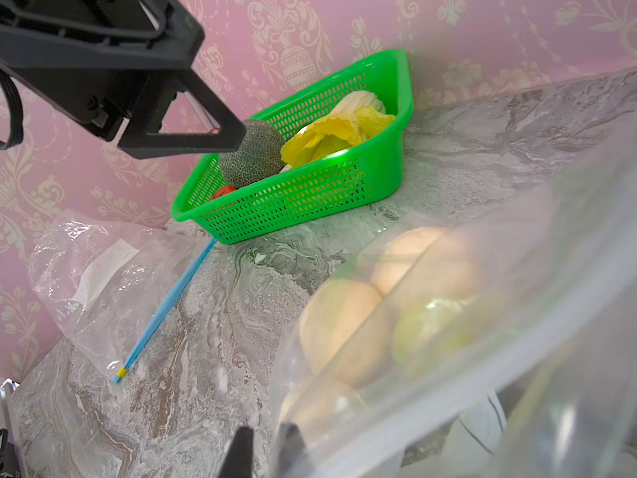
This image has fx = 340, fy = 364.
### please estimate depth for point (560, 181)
359 millimeters.

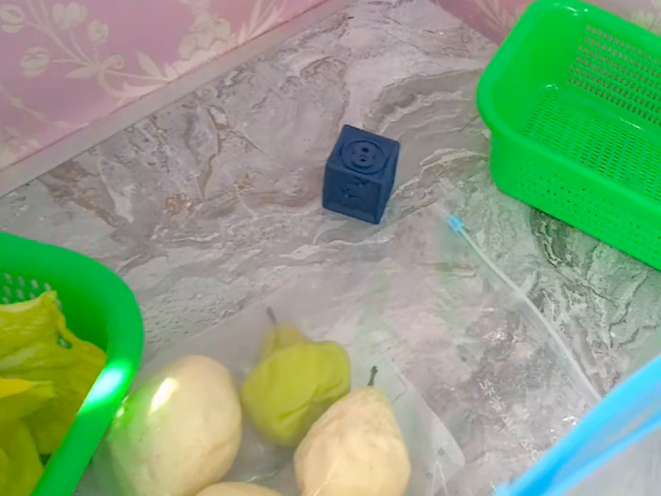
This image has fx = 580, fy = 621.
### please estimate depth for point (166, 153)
589 millimeters.

